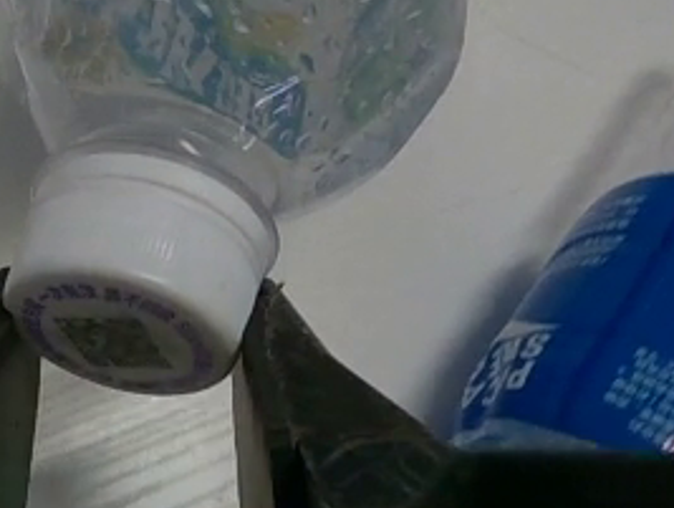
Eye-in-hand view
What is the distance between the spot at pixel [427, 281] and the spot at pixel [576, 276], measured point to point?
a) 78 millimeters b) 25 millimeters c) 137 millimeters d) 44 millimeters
d
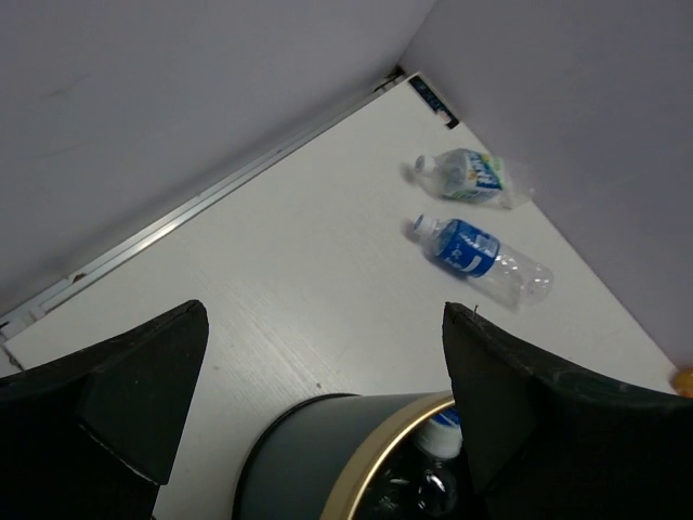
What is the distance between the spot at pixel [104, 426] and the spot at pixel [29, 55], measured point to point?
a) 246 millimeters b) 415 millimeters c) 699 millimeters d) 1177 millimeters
a
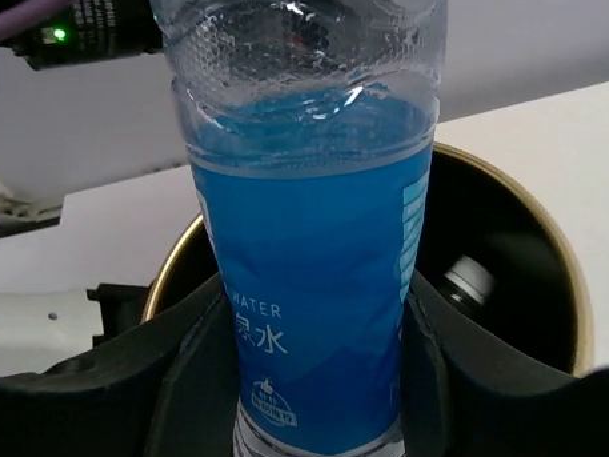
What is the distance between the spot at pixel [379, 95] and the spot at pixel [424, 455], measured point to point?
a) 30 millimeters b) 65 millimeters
b
